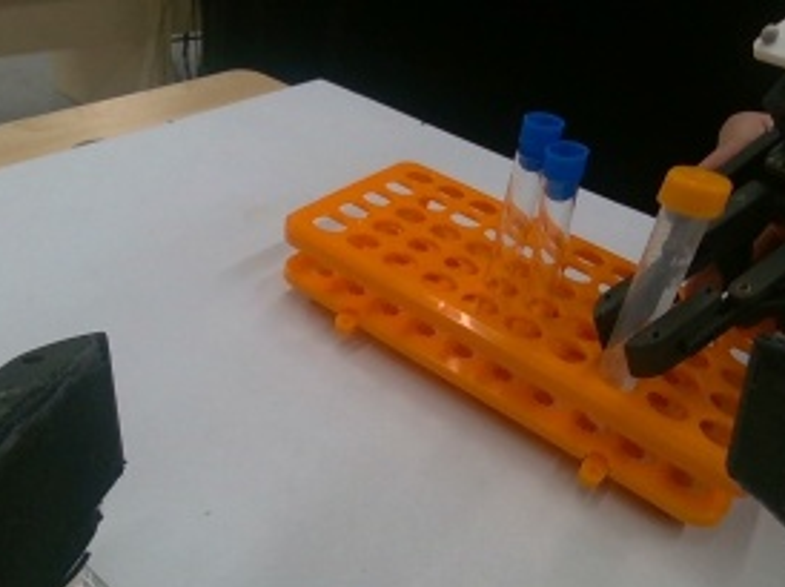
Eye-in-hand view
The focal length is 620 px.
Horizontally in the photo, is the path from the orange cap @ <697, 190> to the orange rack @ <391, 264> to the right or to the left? left
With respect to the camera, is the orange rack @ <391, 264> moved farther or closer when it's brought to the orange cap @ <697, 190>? closer
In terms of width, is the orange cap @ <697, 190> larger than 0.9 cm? Yes
